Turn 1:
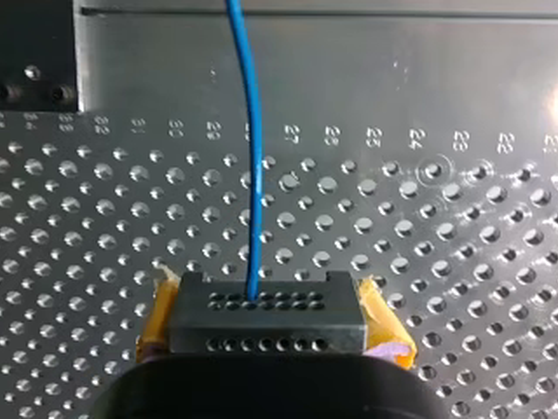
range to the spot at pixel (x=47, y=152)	28.1 centimeters
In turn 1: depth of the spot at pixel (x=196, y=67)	26.0 centimeters
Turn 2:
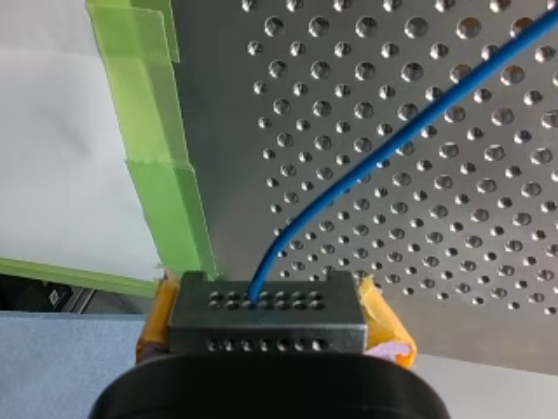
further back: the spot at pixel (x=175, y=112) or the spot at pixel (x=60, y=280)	the spot at pixel (x=60, y=280)
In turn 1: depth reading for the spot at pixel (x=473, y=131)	25.2 centimeters
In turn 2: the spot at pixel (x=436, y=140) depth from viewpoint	25.7 centimeters
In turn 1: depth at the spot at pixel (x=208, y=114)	26.5 centimeters
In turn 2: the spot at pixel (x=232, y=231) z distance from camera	34.0 centimeters
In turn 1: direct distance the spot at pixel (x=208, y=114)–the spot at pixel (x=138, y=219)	7.0 centimeters
